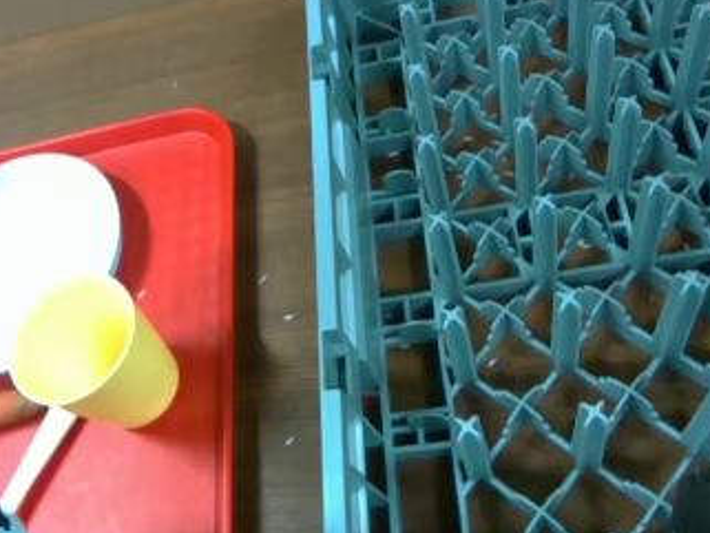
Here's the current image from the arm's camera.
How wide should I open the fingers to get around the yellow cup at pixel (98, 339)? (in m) around 0.092m
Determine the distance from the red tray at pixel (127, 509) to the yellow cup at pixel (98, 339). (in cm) around 10.2cm
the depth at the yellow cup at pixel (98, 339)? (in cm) around 41.7cm
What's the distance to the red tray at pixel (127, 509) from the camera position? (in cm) around 42.1cm
